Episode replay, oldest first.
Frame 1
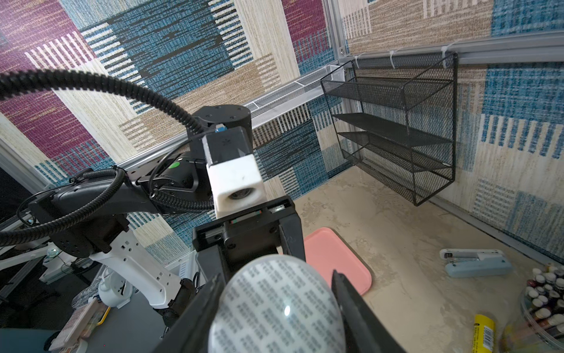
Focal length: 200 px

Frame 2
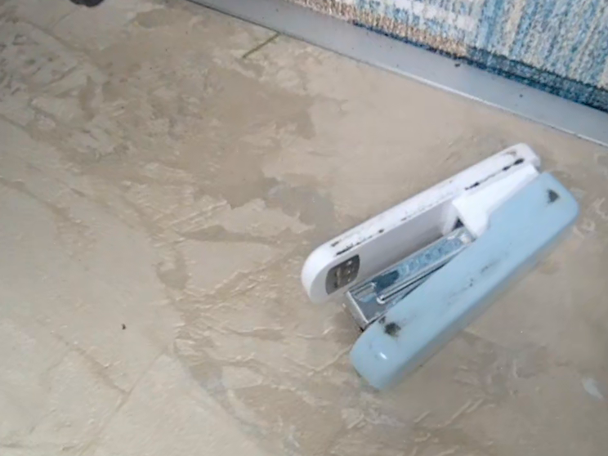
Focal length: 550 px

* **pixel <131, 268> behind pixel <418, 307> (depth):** 4.5 cm
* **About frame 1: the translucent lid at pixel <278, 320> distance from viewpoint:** 7.1 cm
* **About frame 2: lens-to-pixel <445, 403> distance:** 19.7 cm
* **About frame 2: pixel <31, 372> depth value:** 21.0 cm
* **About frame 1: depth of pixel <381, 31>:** 53.4 cm
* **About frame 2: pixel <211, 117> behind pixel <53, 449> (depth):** 7.7 cm
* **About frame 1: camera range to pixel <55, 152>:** 58.1 cm
